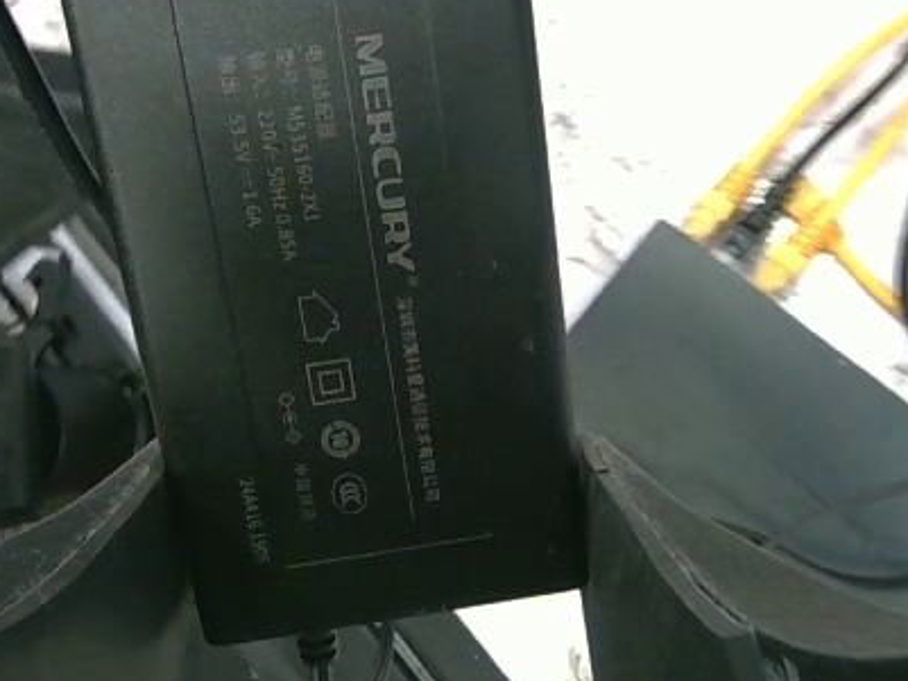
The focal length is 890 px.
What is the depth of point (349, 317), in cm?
11.9
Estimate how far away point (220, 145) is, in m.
0.112
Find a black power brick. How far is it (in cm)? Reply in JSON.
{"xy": [297, 10], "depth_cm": 10.8}
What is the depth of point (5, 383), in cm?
35.1
